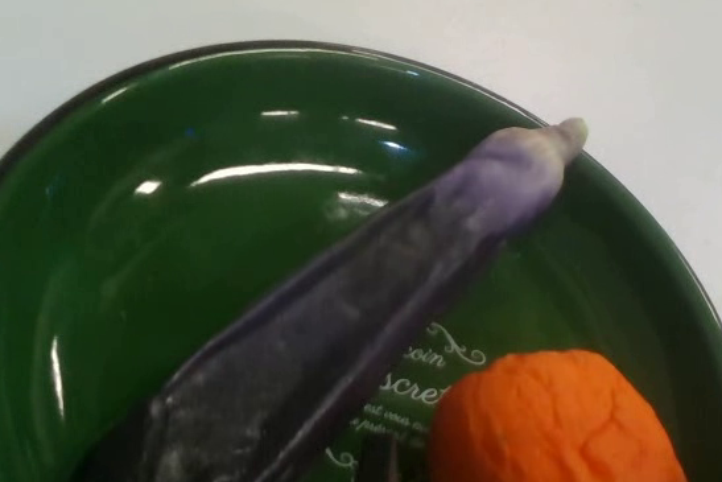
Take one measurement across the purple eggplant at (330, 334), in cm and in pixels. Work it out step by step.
Real size ≈ 3.8 cm
Endpoints: (283, 283), (378, 385)
Apparent size = √((378 - 283)² + (385 - 283)²) = 139 px
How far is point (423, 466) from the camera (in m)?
0.232
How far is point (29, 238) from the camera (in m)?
0.203
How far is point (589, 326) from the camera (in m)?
0.279
